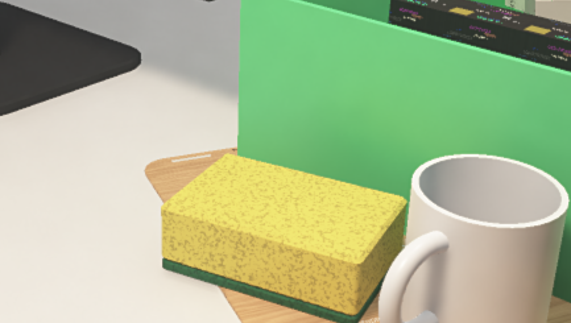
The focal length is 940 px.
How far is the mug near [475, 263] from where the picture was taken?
Roughly 415 mm
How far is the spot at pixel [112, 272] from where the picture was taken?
Roughly 501 mm
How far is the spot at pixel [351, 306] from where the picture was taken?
Roughly 457 mm
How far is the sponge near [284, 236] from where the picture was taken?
Roughly 461 mm
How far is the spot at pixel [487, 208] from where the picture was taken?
Roughly 478 mm
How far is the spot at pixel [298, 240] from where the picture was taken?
Roughly 459 mm
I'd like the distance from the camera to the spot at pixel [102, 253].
Roughly 517 mm
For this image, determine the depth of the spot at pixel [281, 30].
Roughly 550 mm
